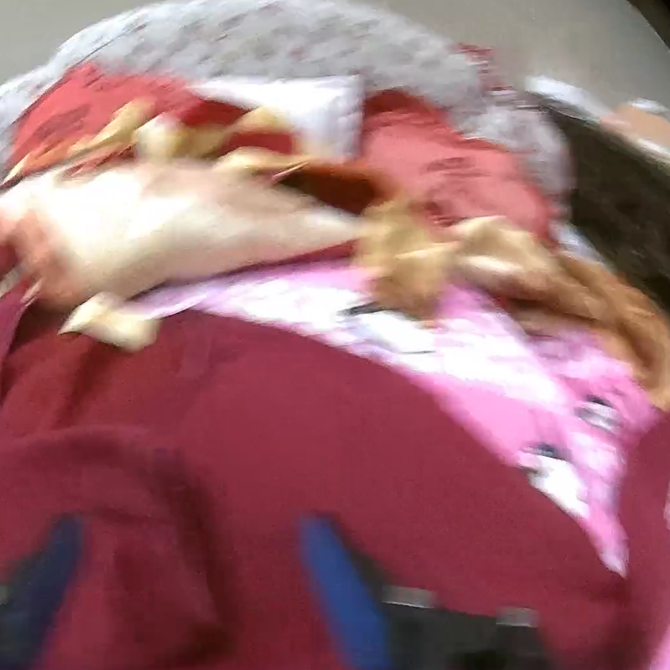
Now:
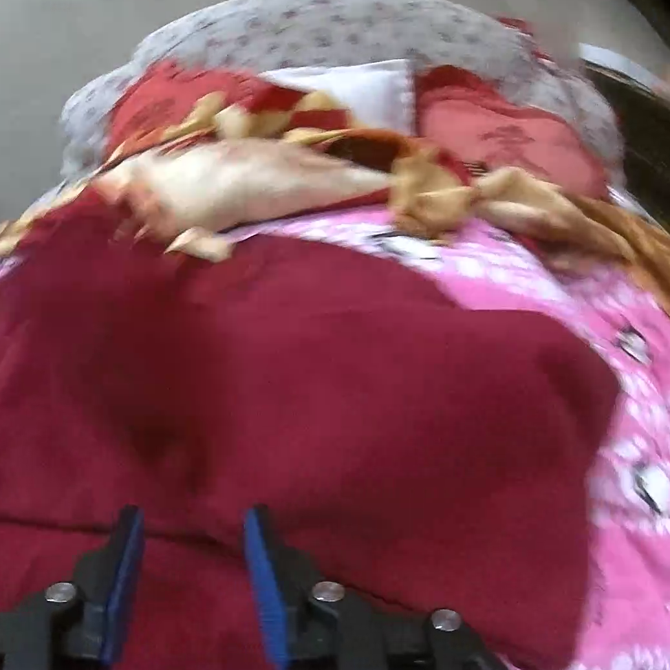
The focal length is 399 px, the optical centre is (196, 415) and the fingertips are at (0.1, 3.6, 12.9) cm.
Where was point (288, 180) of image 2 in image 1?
[231, 226]
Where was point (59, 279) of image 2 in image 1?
out of view
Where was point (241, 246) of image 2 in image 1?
[168, 325]
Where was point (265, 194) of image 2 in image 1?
[201, 246]
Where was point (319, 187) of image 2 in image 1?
[271, 237]
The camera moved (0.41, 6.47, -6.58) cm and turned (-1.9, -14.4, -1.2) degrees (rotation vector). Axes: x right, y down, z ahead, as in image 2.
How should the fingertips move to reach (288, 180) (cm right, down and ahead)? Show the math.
Match in image 1: (231, 226)
Lens distortion: too large to triangulate
Depth by eye: about 25.9 cm
Right of the camera: about 6.9 cm
Down from the camera: about -17.9 cm
Offset = (right, down, depth) - fingertips = (6.9, -17.9, 25.9) - (0.1, 3.6, 12.9) = (6.8, -21.5, 13.0) cm
Between the fingers? no
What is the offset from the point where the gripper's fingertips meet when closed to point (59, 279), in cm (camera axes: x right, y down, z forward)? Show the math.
Match in image 1: out of view, so can't triangulate
Depth by eye: about 28.1 cm
Right of the camera: about -10.6 cm
Down from the camera: about -10.5 cm
Offset = (right, down, depth) - fingertips = (-10.6, -10.5, 28.1) - (0.1, 3.6, 12.9) = (-10.7, -14.1, 15.2) cm
Between the fingers? no
